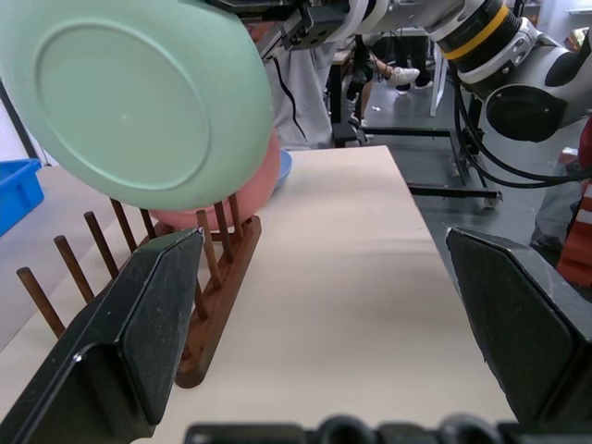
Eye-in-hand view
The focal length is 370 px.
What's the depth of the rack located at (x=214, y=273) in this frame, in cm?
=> 32.4 centimeters
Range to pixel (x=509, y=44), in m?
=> 0.304 meters
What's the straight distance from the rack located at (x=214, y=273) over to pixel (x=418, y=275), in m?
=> 0.191 meters
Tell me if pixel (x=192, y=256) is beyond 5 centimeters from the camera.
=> yes
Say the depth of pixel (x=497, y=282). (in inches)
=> 3.1 inches
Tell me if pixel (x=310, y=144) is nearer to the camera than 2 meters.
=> yes
